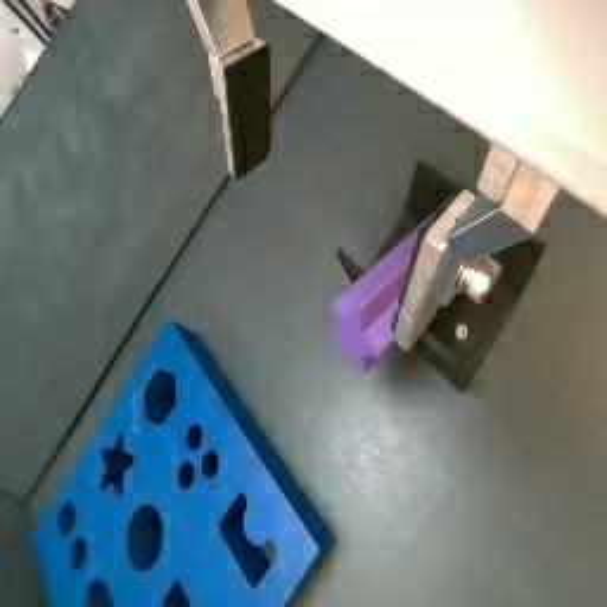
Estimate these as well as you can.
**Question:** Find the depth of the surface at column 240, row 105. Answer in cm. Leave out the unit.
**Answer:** 13.3

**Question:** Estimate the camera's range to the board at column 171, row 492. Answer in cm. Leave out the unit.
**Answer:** 34.3

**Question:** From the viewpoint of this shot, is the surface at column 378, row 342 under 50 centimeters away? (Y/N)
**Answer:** Y

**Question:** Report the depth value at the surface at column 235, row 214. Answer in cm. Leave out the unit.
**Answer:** 45.7

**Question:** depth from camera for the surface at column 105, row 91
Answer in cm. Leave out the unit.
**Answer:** 41.6

